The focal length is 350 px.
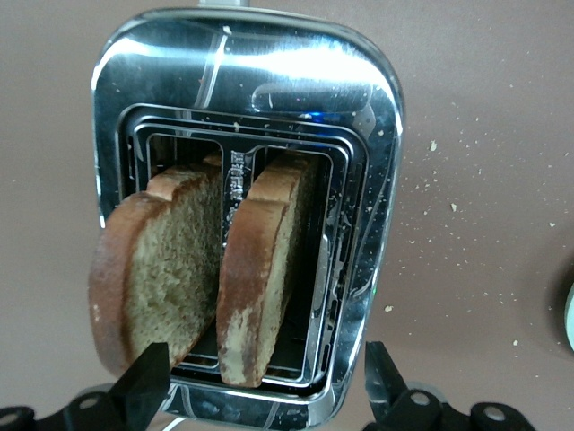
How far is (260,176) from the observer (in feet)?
0.534

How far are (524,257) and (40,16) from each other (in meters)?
0.527

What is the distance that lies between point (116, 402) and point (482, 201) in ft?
1.136

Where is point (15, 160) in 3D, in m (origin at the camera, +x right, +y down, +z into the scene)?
(-0.300, -0.064, 0.377)

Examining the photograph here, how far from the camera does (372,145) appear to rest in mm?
154

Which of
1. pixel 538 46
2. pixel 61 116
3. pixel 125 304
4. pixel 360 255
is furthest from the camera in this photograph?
pixel 61 116

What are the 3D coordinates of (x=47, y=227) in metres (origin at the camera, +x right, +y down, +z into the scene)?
(-0.285, 0.010, 0.405)

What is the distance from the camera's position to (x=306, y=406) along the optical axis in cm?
21.7

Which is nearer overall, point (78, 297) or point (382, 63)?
point (382, 63)

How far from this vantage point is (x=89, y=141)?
0.360 meters

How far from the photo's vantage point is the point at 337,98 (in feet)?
0.485

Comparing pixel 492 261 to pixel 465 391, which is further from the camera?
pixel 465 391

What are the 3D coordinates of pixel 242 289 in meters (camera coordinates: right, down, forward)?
(-0.018, 0.027, 0.132)

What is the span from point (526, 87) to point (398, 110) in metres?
0.231

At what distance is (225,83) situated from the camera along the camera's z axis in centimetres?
15.0

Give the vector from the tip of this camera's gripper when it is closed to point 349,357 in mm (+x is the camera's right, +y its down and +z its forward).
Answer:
(45, 18, 38)

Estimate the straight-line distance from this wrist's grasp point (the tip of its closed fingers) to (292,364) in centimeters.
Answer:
5.6

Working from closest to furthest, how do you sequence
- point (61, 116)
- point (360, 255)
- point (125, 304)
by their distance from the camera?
point (125, 304)
point (360, 255)
point (61, 116)

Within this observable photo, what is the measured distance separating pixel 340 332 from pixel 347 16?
259 mm

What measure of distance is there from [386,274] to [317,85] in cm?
27.9

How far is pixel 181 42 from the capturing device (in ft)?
0.481

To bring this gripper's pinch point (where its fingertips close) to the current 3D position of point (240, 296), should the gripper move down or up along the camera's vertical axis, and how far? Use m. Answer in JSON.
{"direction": "up", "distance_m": 0.033}

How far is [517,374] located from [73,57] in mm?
595

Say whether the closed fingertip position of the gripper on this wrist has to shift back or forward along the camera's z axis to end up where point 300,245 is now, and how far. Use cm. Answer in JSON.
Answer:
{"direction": "forward", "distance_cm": 2.4}

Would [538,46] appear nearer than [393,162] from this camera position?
No

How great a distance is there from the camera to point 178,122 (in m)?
0.160

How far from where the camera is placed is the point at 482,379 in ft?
1.378
